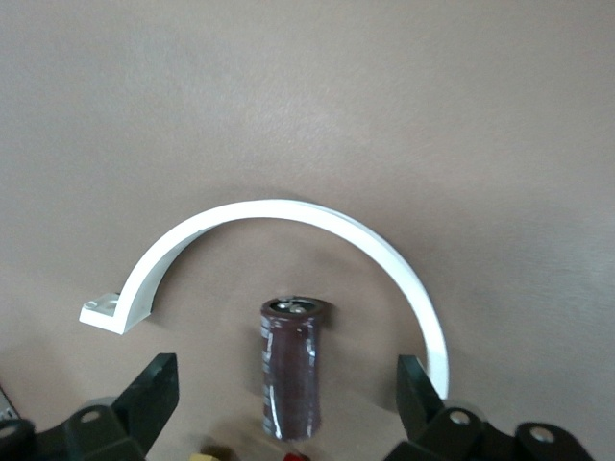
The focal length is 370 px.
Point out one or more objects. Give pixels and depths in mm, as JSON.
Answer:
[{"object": "dark brown capacitor", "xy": [291, 370], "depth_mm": 168}]

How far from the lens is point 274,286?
19.2cm

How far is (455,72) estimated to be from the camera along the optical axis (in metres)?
0.16

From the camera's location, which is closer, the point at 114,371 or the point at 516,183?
the point at 516,183

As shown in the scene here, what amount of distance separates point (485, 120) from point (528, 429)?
0.12 m

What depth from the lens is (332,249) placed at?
18.4cm

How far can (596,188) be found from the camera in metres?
0.16

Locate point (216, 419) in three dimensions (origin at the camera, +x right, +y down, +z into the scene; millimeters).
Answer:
(-53, 104, 209)

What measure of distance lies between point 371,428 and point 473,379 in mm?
58

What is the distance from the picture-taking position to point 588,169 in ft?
0.53

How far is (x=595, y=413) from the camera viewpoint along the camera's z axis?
175 mm

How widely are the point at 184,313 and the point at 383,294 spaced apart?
108mm

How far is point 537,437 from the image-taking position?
9.4cm

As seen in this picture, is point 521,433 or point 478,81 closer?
point 521,433

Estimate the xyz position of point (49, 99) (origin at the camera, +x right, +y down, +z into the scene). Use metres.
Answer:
(-0.140, -0.073, 0.198)

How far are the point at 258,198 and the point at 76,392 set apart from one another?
166 mm

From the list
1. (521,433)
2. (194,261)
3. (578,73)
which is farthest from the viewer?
(194,261)

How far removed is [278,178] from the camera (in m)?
0.18
